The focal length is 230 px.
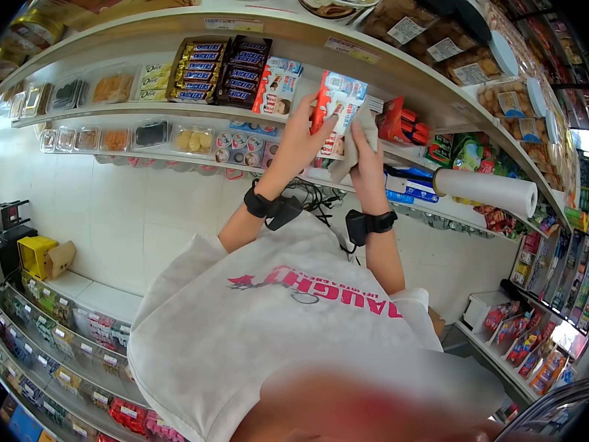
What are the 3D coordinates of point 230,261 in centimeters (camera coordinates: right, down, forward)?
(-9.6, 6.1, 32.7)

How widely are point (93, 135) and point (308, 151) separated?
4.023ft

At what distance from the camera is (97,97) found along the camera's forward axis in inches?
18.19

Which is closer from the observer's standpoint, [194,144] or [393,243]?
[393,243]

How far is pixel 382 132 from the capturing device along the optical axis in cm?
61.3

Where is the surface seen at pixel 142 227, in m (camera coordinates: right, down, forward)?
(-1.161, 0.046, 1.455)

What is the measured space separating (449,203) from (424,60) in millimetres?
1150

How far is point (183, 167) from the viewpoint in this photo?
1180mm

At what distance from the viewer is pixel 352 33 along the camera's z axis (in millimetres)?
290

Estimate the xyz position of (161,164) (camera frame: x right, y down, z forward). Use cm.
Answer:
(-92.9, -40.3, 135.3)

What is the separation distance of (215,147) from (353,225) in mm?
710

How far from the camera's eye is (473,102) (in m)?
0.336

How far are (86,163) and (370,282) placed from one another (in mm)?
2093

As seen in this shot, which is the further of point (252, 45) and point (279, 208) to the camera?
point (252, 45)

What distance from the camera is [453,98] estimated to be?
1.219 ft

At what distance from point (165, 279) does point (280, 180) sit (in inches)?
8.61

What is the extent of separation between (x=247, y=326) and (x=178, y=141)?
93.6cm

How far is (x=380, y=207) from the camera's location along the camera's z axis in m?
0.389

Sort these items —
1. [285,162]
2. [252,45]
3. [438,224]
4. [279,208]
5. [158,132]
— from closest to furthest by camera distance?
[285,162]
[279,208]
[252,45]
[158,132]
[438,224]

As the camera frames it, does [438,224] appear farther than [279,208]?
Yes

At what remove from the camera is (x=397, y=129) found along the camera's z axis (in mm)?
535

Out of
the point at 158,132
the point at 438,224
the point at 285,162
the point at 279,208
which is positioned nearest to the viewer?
the point at 285,162

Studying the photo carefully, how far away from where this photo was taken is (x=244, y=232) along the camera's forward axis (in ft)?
1.277
